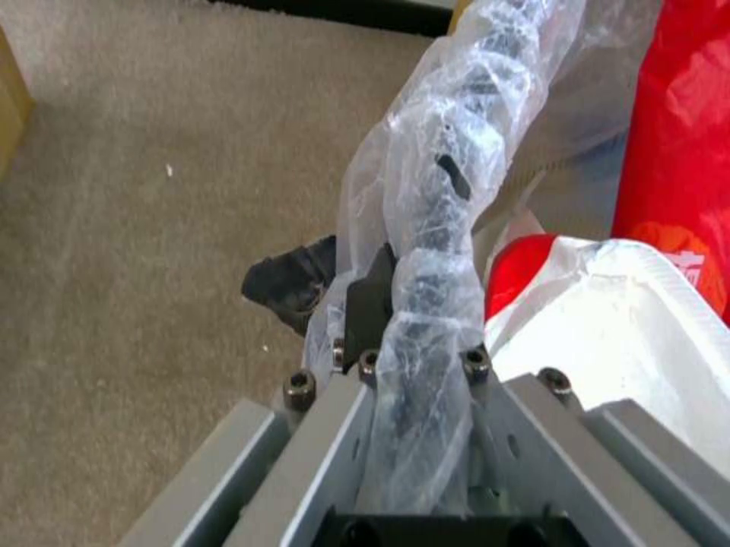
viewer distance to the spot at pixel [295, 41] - 0.730 m
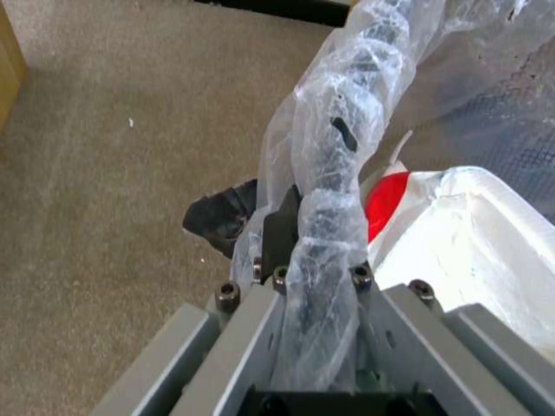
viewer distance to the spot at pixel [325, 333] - 0.092 m
